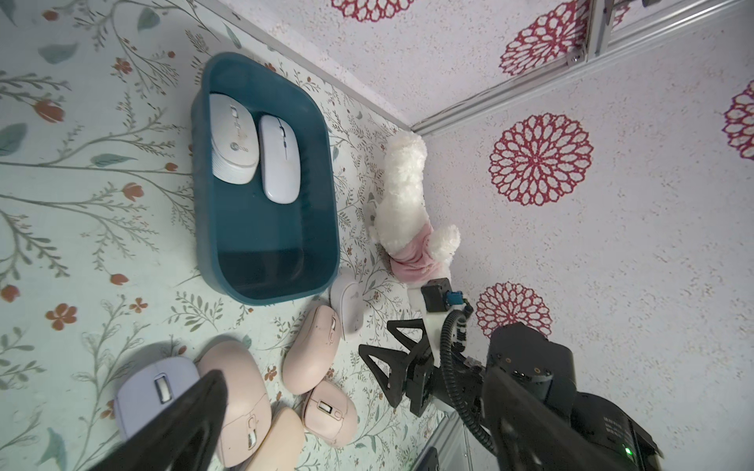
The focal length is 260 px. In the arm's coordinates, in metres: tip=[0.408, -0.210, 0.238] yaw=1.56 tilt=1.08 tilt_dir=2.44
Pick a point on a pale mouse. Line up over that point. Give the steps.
Pale mouse: pixel (346, 305)
Spot straight below the gripper: (162, 342)
Gap right in the image ≈ 0.227 m
Gap up in the image ≈ 0.034 m
Image right, in the arm's axes = (cos(yaw), sin(yaw)) = (cos(1.56), sin(1.56)) = (0.011, 1.000)
Image up, in the arm's axes = (-sin(yaw), cos(yaw)) = (-1.000, 0.011)
Move = gap right · image right + gap up · image up = 0.227 · (0.011, 1.000) + 0.034 · (-1.000, 0.011) = (-0.032, 0.227) m
Goal = tip + move = (0.408, -0.210) + (-0.032, 0.227) = (0.376, 0.017) m
Length of the move = √((-0.032)² + 0.227²) = 0.229 m
Lined up already (within 0.02 m)? 0.229 ≥ 0.02, so no
